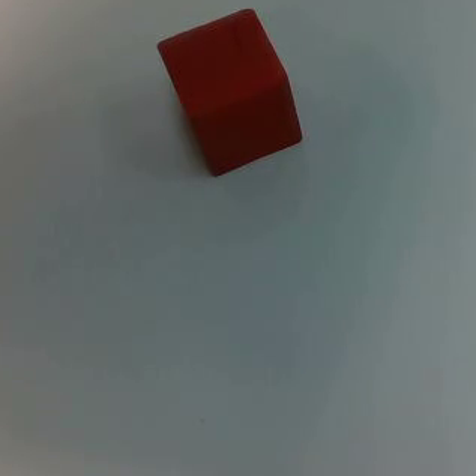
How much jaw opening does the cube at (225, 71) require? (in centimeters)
roughly 4.9 cm
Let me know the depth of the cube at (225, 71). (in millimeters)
roughly 417 mm
